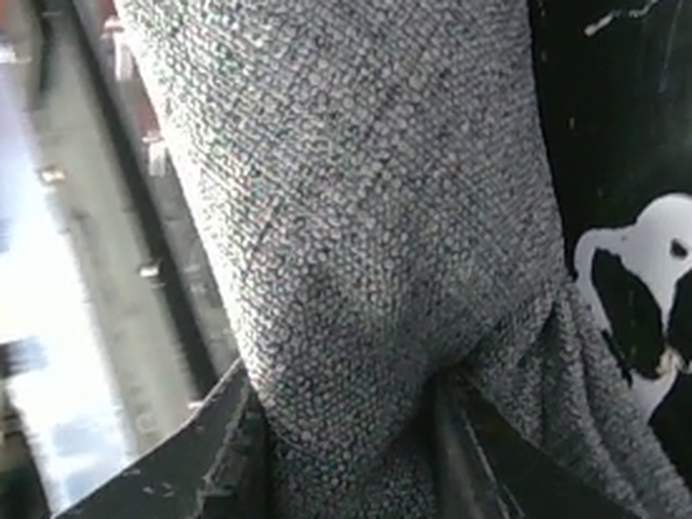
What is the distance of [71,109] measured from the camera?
1.266 feet

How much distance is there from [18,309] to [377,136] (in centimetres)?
65.4

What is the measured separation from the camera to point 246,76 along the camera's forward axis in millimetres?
108

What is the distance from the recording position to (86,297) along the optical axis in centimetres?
44.5

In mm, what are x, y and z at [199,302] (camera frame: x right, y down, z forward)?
(-46, 13, 311)

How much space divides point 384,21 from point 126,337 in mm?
307

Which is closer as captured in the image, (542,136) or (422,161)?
(422,161)

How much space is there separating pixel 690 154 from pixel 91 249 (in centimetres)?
33.4

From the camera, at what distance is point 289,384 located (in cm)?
11.7

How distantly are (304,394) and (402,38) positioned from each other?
0.141ft

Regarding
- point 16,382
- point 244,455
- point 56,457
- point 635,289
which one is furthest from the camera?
point 16,382

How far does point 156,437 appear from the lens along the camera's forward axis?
0.39 metres

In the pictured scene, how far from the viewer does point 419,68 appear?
0.358 ft

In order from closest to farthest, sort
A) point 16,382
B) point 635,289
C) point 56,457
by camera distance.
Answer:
point 635,289, point 56,457, point 16,382

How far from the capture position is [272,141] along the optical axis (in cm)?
10.9

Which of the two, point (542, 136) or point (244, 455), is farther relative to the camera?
point (542, 136)

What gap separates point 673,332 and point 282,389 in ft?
0.16

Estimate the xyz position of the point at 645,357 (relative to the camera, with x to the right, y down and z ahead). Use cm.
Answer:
(3.8, 1.3, 12.5)

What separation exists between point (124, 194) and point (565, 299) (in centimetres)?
24.9

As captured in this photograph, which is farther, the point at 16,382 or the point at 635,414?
the point at 16,382

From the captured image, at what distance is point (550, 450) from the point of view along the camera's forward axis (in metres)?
0.13

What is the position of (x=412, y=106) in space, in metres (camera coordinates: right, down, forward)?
(0.007, -0.017, 0.110)

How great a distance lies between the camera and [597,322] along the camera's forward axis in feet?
0.43
